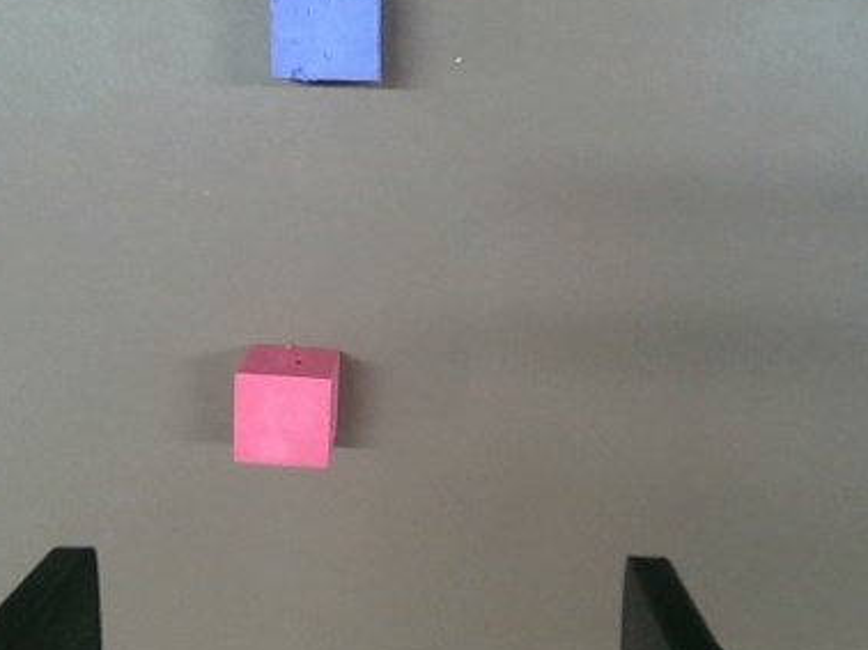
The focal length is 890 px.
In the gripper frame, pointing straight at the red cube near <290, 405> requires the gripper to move down.
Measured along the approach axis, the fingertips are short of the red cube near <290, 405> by 38.3 cm.
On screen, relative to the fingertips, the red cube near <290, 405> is higher.
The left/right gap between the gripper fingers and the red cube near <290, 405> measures 6.9 cm to the left.
